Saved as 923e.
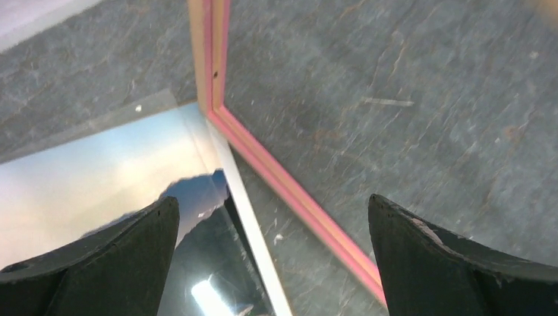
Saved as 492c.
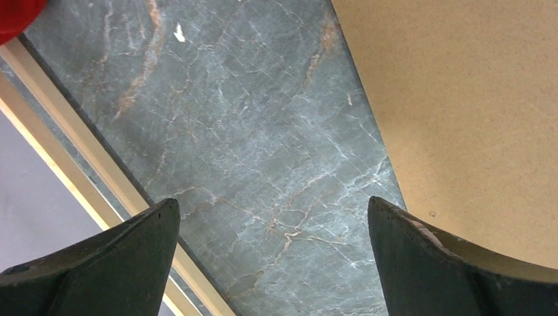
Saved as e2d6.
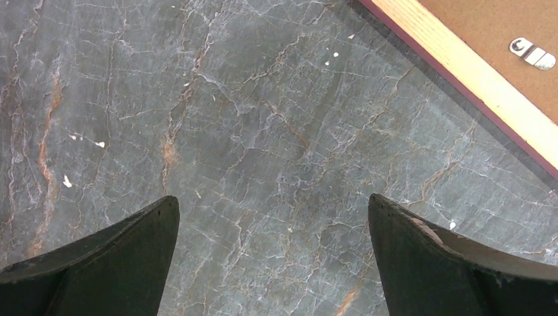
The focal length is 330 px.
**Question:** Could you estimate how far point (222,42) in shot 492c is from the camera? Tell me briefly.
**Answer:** It's roughly 198 mm from the lens.

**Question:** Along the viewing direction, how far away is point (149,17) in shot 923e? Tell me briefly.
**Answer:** About 413 mm from the camera.

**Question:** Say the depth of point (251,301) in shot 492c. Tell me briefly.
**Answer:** Its depth is about 314 mm.

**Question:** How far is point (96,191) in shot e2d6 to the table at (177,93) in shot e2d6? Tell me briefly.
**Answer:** I get 107 mm.

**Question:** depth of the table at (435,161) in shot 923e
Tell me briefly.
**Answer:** It's about 414 mm away.

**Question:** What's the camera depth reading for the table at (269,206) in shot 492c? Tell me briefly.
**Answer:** I'd say 247 mm.

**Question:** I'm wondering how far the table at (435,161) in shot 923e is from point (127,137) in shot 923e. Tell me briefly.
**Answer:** Looks like 376 mm.

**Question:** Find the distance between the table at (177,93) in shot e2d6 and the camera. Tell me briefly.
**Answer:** I'd estimate 229 mm.

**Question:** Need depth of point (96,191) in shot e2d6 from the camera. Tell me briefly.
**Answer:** It's about 257 mm away.

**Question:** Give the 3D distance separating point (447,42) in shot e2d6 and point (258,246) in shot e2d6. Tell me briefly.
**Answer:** Close to 177 mm.

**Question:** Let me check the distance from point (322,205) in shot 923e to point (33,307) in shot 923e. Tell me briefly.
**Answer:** I get 345 mm.

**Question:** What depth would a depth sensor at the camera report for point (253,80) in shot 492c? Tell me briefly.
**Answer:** About 202 mm.

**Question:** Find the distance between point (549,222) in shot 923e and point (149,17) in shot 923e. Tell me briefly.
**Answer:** Roughly 569 mm in a straight line.

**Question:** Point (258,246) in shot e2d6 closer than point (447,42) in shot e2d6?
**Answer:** No

